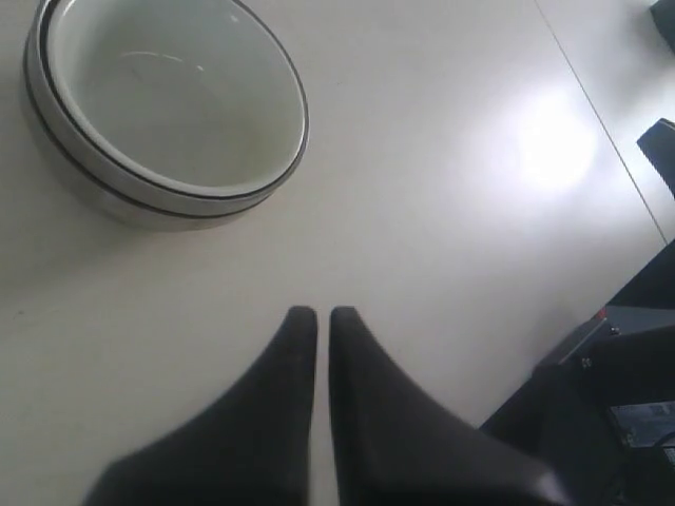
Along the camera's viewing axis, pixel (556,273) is 51.9 centimeters out.
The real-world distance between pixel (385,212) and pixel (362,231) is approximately 3.3 centimeters.
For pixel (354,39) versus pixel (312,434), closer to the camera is pixel (312,434).
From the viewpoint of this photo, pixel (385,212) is 42.1 centimeters away.
